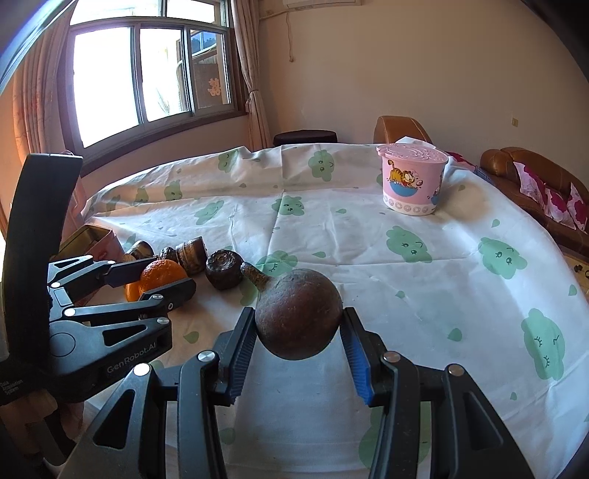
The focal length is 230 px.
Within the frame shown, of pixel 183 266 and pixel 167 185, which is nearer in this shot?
pixel 183 266

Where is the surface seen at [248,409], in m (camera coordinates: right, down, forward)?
(-0.029, 0.093, 0.110)

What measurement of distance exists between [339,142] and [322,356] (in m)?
2.43

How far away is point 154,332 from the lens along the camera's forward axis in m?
0.09

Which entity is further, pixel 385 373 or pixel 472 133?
pixel 472 133

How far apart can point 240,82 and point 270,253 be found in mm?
2379

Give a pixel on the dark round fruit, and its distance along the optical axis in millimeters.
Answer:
[298, 313], 95 millimeters

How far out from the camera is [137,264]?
15.9 cm

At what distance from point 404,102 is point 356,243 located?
229.4 centimetres

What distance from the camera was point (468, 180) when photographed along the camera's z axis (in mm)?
257

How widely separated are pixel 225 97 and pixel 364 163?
7.157 ft

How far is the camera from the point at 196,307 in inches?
7.04

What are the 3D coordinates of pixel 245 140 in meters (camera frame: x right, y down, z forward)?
(-0.530, -1.165, 2.088)

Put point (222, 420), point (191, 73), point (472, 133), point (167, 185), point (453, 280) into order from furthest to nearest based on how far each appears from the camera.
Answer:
point (472, 133) > point (191, 73) > point (167, 185) > point (453, 280) > point (222, 420)

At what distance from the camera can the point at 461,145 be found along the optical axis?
1.68 m

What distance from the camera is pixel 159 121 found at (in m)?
1.18

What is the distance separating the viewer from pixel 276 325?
9.4 cm

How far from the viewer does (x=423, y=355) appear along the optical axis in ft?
0.42
